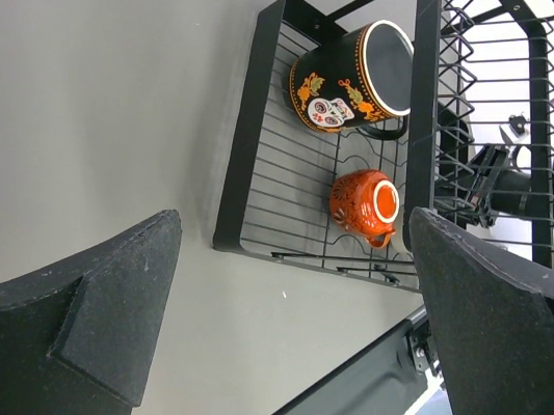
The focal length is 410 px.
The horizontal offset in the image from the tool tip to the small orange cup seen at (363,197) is 3.1 inches right.
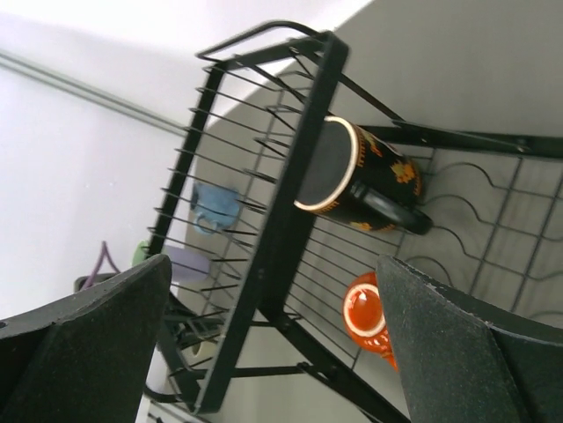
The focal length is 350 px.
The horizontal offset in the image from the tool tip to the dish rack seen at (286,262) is 0.5 inches right.
